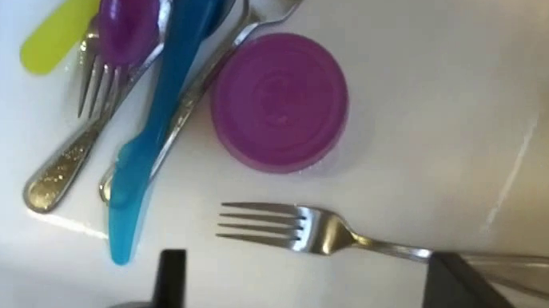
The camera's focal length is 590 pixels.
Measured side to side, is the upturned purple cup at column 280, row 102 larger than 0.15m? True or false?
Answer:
false
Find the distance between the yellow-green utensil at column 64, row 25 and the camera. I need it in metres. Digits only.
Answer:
0.336
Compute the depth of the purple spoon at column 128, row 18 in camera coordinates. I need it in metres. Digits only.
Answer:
0.321
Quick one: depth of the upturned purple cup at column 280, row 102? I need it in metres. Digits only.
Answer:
0.252
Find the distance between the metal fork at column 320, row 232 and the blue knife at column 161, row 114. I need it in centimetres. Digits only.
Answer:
11.4
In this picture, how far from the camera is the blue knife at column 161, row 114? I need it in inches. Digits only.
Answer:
13.3
